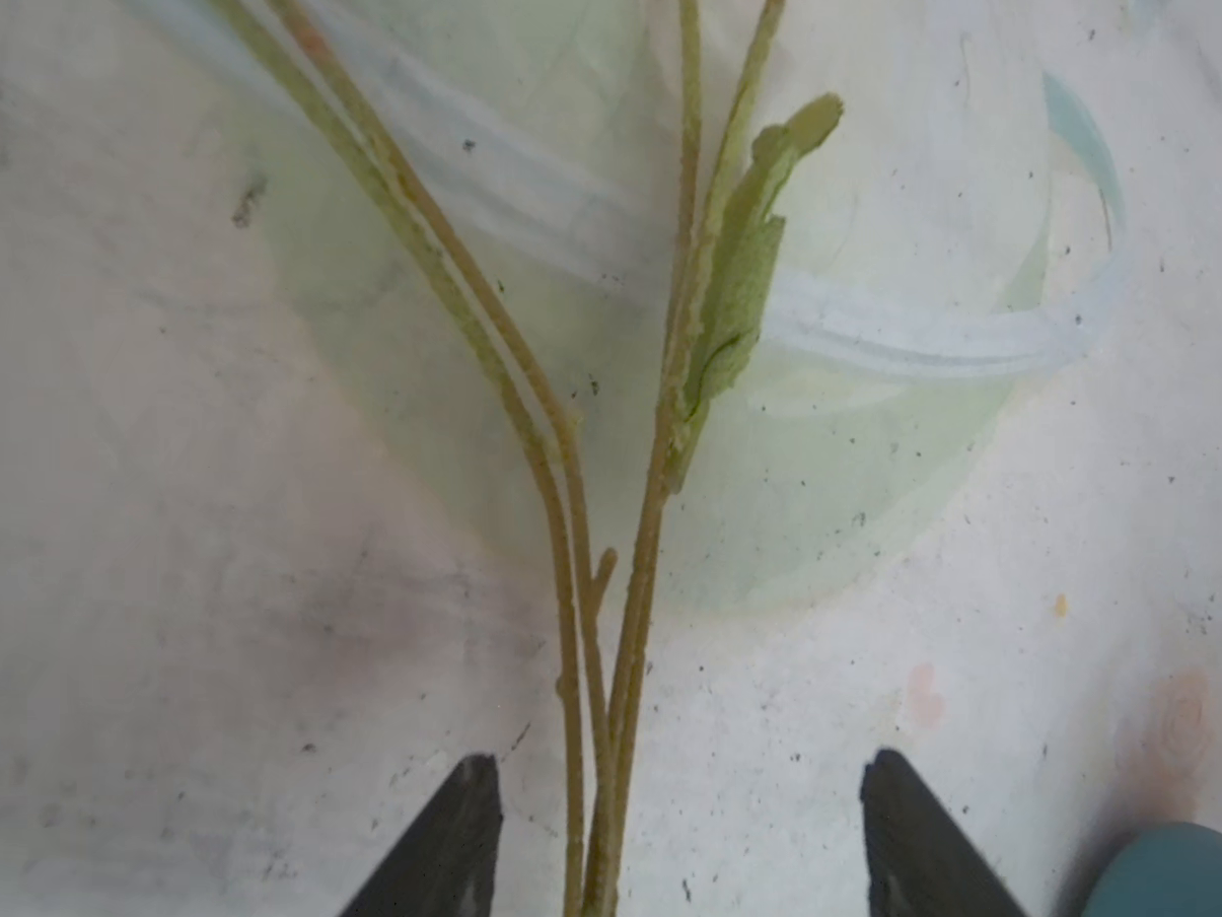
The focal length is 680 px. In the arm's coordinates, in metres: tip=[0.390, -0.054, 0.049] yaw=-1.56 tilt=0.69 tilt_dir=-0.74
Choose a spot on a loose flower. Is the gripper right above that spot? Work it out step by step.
Loose flower: pixel (620, 770)
Where the gripper would land: (584, 712)
Offset right in the picture ~ 0.007 m
Offset up in the picture ~ -0.011 m
Picture right, in the arm's axes = (cos(yaw), sin(yaw)) = (cos(-1.56), sin(-1.56)) = (0.011, -1.000)
Picture up, in the arm's axes = (-sin(yaw), cos(yaw)) = (1.000, 0.011)
Move = offset right * picture right + offset up * picture up = 0.007 * (0.011, -1.000) + (-0.011) * (1.000, 0.011) = (-0.011, -0.007) m
New position = tip + move = (0.390, -0.054) + (-0.011, -0.007) = (0.379, -0.061) m
Distance to move = sqrt((-0.011)**2 + (-0.007)**2) = 0.013 m
Lined up (within 0.02 m)? 0.013 < 0.02, so yes
